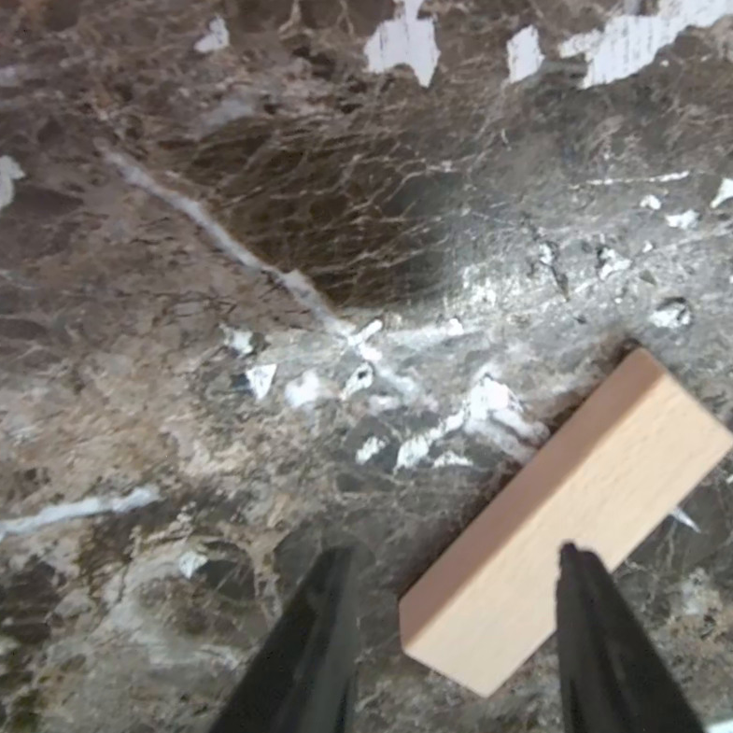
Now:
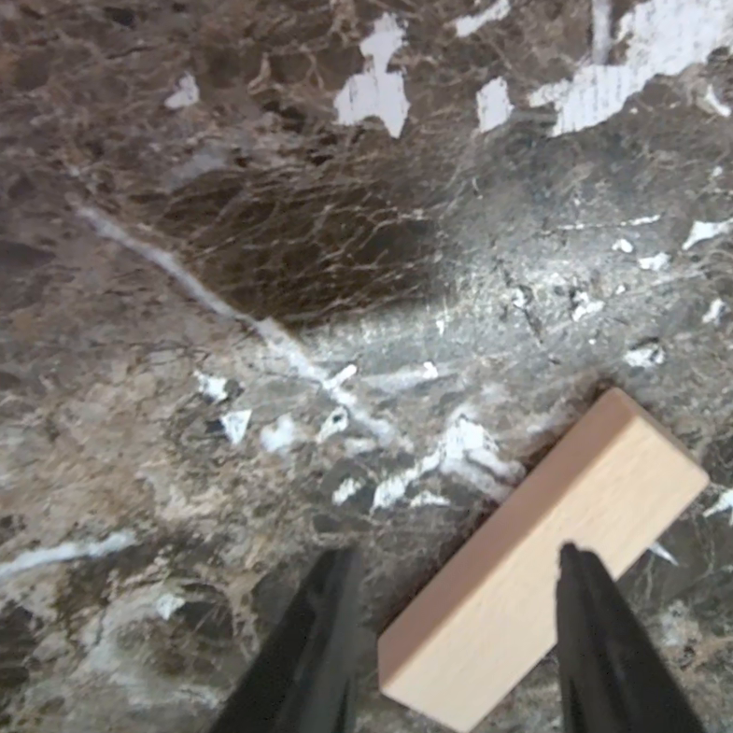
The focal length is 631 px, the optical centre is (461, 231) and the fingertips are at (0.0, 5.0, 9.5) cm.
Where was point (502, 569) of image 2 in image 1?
[524, 531]
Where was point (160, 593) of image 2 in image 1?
[182, 551]
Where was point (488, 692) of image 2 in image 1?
[509, 656]
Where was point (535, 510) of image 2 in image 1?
[558, 472]
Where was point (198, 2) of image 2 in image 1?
out of view
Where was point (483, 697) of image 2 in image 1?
[503, 661]
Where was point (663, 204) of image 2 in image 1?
[692, 160]
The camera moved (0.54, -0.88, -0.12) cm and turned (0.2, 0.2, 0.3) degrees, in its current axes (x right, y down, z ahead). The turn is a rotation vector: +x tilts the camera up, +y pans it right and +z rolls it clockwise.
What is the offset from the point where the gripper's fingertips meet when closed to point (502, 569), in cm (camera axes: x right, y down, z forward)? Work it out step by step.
In image 1: (524, 531)
Lens distortion: small, but non-square pixels can throw off triangulation
Estimated depth ~ 14.8 cm
Right of the camera ~ 1.0 cm
Down from the camera ~ 7.4 cm
From the fingertips = (right, down, depth) - fingertips = (1.0, 7.4, 14.8) - (0.0, 5.0, 9.5) = (1.0, 2.4, 5.3) cm
Would closing now pinch that exact spot? no
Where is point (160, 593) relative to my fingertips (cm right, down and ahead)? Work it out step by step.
In image 1: (182, 551)
Lens distortion: small, but non-square pixels can throw off triangulation
Estimated depth ~ 14.9 cm
Right of the camera ~ -7.1 cm
Down from the camera ~ 8.0 cm
From the fingertips = (right, down, depth) - fingertips = (-7.1, 8.0, 14.9) - (0.0, 5.0, 9.5) = (-7.1, 3.0, 5.4) cm
Would closing now pinch that exact spot? no
